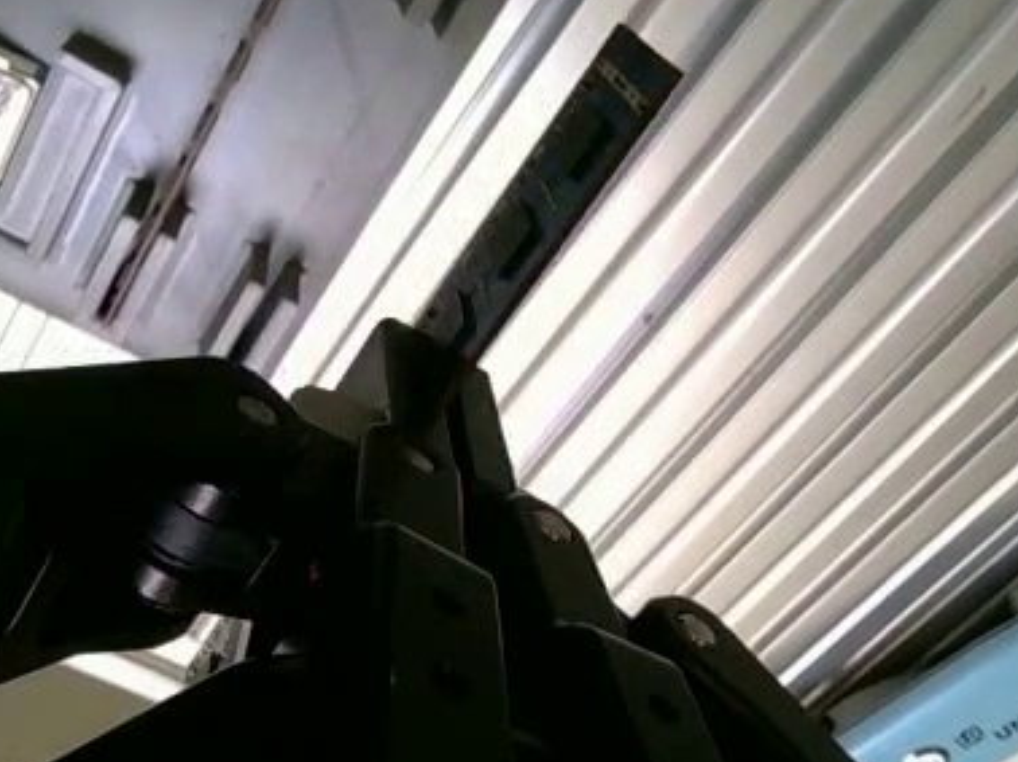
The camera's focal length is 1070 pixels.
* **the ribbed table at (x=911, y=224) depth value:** 30.2 cm.
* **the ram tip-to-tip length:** 4.6 cm.
